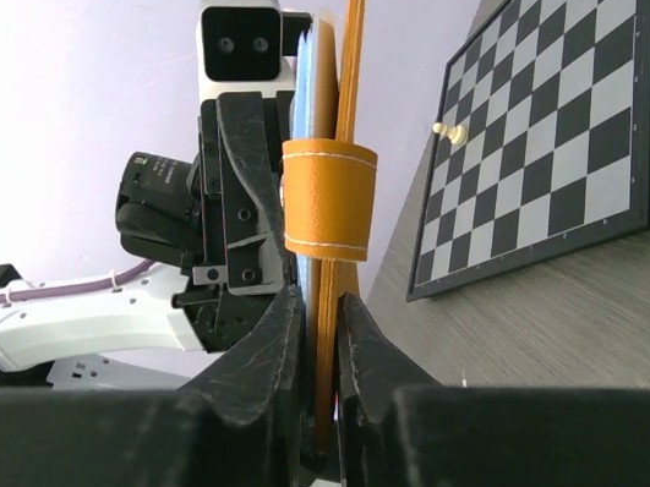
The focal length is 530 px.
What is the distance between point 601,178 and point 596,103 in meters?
0.062

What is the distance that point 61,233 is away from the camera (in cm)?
76.4

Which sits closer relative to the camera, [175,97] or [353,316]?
[353,316]

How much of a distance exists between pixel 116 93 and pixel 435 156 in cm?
43.8

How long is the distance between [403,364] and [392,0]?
29.16 inches

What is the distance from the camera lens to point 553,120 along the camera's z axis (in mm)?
403

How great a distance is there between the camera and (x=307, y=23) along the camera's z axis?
11.21 inches

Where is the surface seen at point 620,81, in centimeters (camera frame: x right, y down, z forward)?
(19.4, -10.6, 34.2)

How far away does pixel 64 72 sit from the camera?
707 mm

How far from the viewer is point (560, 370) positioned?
349 millimetres

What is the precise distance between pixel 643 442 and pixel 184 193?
0.323 meters

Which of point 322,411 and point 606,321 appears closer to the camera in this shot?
point 322,411

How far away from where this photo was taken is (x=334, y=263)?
0.390 ft

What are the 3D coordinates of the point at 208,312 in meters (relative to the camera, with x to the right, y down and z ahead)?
(-0.083, 0.050, 0.381)

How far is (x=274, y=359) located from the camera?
9.2cm

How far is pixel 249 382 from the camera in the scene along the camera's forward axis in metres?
0.082

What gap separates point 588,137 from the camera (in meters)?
0.356

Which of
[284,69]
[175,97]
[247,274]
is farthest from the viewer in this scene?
[175,97]

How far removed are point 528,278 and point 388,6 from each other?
0.488 m

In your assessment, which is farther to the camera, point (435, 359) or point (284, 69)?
point (435, 359)

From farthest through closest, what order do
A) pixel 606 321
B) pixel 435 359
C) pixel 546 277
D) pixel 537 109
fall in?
pixel 435 359
pixel 537 109
pixel 546 277
pixel 606 321

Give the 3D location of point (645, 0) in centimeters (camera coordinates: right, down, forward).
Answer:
(21.0, -15.9, 34.0)

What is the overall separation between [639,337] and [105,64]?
0.694m
